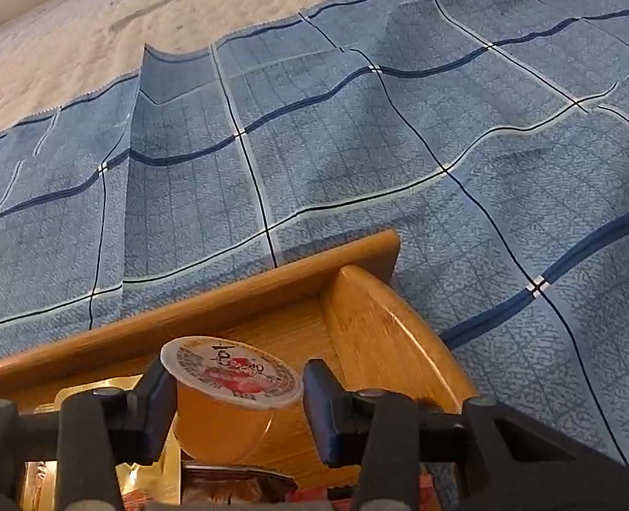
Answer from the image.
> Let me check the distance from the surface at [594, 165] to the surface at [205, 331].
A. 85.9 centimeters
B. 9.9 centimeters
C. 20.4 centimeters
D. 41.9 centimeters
C.
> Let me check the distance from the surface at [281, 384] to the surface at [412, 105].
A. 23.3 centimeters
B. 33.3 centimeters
A.
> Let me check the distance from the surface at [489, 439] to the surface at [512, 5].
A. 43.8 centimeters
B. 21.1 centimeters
A.
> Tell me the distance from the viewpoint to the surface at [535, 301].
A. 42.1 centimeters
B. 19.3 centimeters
B.
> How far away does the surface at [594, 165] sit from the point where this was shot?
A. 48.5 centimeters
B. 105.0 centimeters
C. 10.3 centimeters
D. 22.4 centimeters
D.
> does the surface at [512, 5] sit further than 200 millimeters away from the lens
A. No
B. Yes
B.
